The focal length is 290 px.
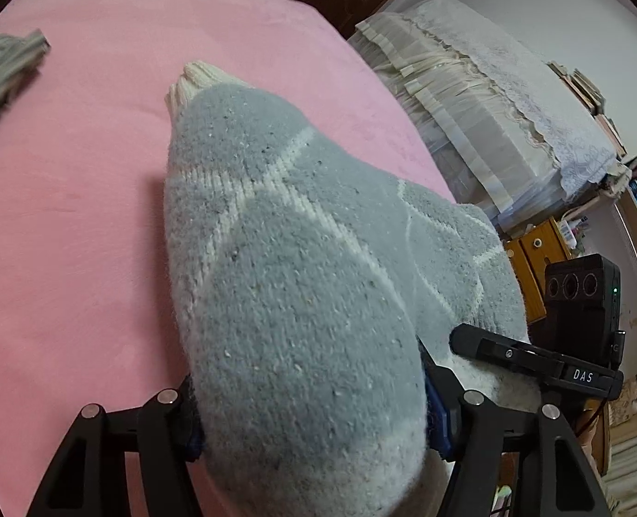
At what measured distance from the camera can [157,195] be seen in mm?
216

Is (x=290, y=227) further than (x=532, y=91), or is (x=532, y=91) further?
(x=532, y=91)

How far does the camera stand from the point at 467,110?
1007 mm

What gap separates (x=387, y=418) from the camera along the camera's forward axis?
66 mm

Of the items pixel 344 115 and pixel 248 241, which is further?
pixel 344 115

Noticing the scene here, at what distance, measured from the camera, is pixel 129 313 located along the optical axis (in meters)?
0.17

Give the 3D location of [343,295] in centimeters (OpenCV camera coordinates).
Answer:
(0.7, 1.0, 7.8)

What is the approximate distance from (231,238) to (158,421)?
58 millimetres

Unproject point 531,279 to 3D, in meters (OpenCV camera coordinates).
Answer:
(0.853, 0.077, 0.910)

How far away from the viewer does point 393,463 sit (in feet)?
0.20

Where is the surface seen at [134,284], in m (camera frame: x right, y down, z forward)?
(-0.134, 0.018, 0.176)

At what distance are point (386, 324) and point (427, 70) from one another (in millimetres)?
1507

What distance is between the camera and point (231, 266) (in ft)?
0.26

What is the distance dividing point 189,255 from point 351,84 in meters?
0.68

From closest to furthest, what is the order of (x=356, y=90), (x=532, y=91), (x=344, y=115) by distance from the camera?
(x=344, y=115), (x=356, y=90), (x=532, y=91)

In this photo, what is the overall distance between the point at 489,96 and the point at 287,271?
138.3 cm

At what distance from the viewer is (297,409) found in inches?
2.45

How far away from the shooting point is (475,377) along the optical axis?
0.16 meters

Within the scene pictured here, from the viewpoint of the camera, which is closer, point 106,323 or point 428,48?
point 106,323

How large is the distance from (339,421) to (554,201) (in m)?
1.42

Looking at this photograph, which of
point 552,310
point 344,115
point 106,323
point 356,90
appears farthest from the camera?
point 356,90

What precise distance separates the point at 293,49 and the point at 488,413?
751mm

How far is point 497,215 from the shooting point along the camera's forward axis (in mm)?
953
